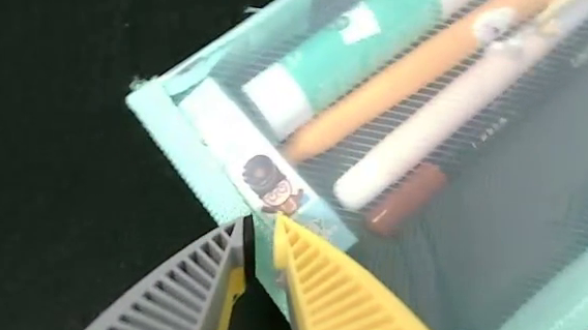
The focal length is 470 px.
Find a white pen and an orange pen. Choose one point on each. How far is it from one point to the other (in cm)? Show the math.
White pen: at (441, 136), depth ~ 14.3 cm
Orange pen: at (451, 41), depth ~ 14.6 cm
Difference across the image ~ 2.9 cm
Depth difference = 14.6 - 14.3 = 0.3 cm
Distance = sqrt(difference across the image**2 + depth difference**2) = sqrt(2.9**2 + 0.3**2) = 2.9 cm
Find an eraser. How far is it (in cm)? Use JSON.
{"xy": [234, 136], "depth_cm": 13.6}
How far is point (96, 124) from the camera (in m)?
0.146
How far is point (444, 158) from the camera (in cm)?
14.3
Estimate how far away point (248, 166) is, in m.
0.135
